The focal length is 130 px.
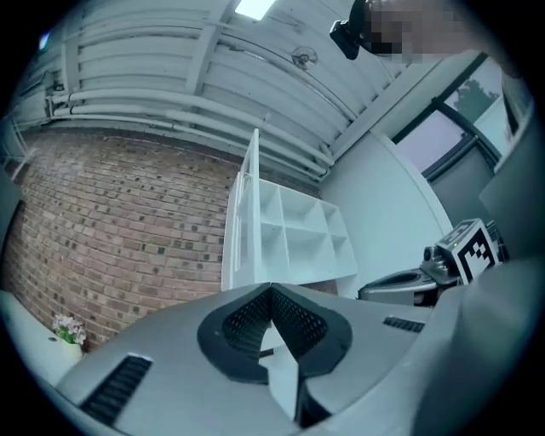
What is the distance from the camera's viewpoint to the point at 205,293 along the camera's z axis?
637 mm

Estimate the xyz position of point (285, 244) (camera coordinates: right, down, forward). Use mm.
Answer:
(70, 146, 686)

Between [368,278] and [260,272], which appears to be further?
[368,278]

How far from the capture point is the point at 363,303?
0.185ft

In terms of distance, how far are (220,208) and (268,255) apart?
503mm

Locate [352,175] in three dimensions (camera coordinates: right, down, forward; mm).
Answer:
(997, -525, 1408)

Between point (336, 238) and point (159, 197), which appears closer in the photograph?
point (159, 197)

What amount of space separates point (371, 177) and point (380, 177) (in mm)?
99

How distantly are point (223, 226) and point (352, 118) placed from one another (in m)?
1.964

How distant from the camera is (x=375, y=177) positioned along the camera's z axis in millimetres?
1144

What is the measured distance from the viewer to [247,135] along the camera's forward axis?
111.3cm

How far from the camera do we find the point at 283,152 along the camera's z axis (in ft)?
4.245

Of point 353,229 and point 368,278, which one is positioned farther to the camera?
point 353,229

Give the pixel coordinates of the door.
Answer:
(248,213)

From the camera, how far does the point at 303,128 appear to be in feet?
4.661

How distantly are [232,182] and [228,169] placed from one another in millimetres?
165

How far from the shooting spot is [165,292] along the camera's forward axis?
1.721ft

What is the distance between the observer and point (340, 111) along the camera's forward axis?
1217mm
